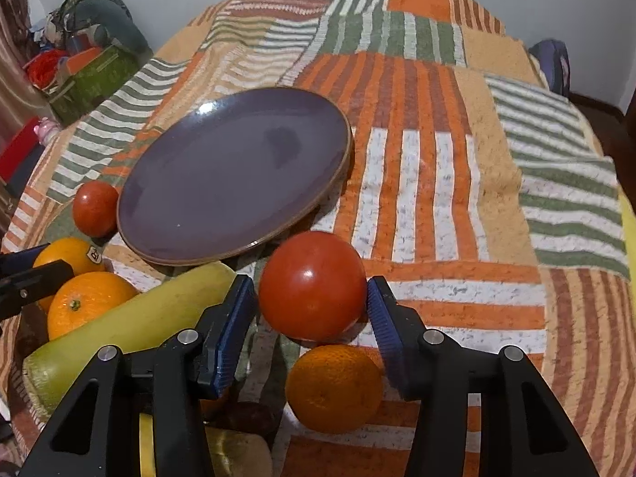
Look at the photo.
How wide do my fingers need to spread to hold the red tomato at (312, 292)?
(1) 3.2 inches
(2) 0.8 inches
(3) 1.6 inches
3
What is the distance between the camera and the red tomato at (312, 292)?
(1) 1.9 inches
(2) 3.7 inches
2
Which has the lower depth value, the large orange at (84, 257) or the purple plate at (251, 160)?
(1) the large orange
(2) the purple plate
1
